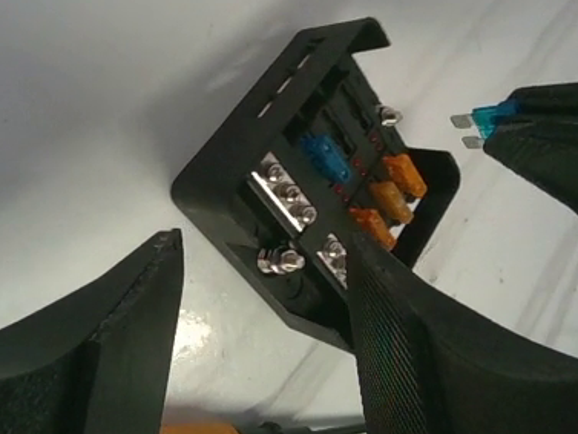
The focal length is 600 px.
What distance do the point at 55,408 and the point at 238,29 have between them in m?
0.161

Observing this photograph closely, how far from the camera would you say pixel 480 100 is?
1.007 ft

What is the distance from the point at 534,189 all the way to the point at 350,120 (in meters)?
0.192

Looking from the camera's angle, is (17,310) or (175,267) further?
(17,310)

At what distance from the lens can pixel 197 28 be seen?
0.191 metres

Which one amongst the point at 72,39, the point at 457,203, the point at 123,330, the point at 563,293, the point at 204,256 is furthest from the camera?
the point at 563,293

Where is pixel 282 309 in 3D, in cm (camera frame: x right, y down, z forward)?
(-0.2, 3.2, 21.4)

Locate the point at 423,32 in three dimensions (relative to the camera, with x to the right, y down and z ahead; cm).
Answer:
(6.1, -8.4, 26.9)

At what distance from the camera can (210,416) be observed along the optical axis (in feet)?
0.710

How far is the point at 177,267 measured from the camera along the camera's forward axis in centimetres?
14.5

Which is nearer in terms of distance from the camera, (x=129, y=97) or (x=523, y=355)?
(x=523, y=355)

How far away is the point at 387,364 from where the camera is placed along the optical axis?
10.5 centimetres

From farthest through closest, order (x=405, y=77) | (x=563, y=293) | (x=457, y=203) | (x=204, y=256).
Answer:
(x=563, y=293)
(x=457, y=203)
(x=405, y=77)
(x=204, y=256)

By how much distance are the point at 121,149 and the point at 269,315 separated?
8.6 centimetres

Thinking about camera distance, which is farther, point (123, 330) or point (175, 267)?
point (175, 267)

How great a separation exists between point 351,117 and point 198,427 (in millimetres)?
115

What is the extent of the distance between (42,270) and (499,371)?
13.9 centimetres

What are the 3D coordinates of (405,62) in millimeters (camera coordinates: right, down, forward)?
(51, -69, 263)

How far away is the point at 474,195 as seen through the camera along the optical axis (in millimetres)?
314

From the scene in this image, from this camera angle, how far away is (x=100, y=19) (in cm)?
17.0

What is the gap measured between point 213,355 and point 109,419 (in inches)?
5.00

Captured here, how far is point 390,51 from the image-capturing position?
10.07 inches

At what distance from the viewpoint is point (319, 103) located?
0.654 ft
